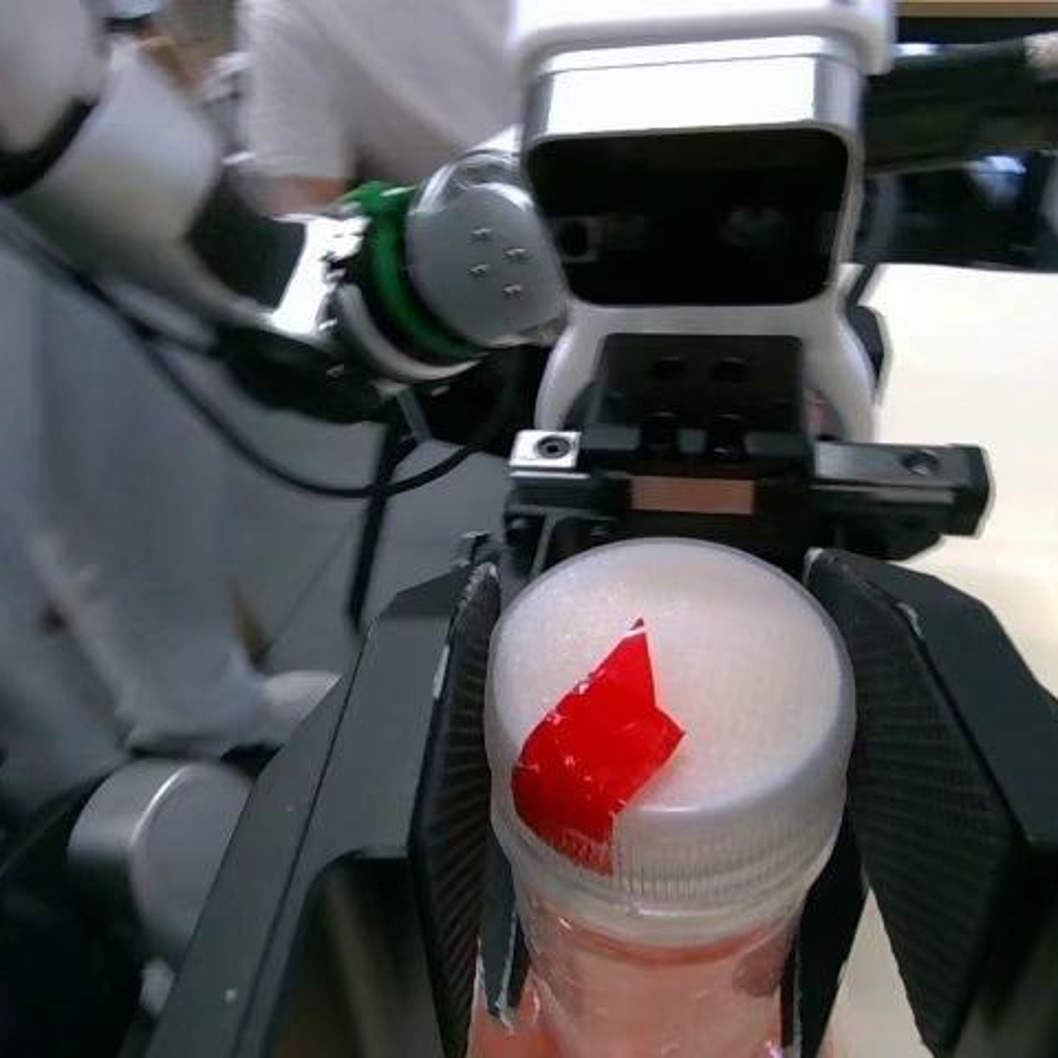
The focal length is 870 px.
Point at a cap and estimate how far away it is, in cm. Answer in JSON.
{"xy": [721, 836], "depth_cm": 7.4}
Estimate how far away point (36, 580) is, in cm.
86.1
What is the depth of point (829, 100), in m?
0.091
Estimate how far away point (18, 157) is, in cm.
23.6
